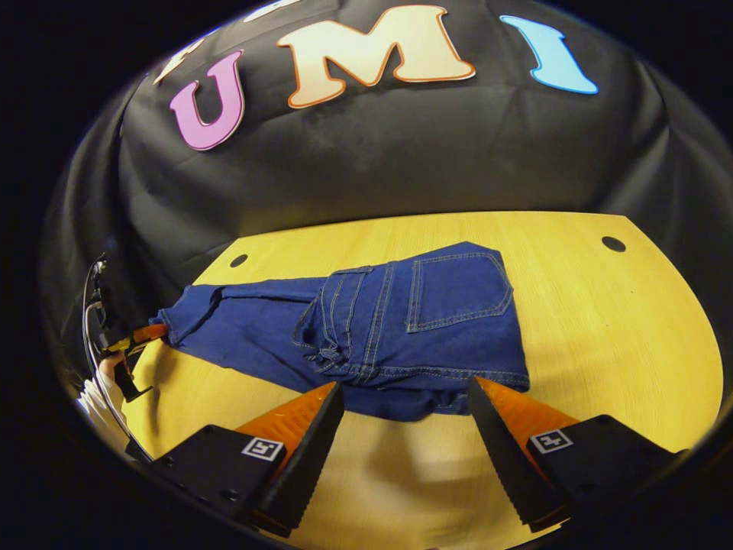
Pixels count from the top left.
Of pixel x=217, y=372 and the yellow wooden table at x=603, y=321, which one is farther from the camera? pixel x=217, y=372
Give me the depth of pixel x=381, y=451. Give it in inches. 6.8 inches
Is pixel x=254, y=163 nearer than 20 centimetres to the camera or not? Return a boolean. false
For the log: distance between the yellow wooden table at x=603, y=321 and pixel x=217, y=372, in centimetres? 55.6 centimetres
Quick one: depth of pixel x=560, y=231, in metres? 0.357 metres
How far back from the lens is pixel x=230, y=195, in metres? 0.549 metres
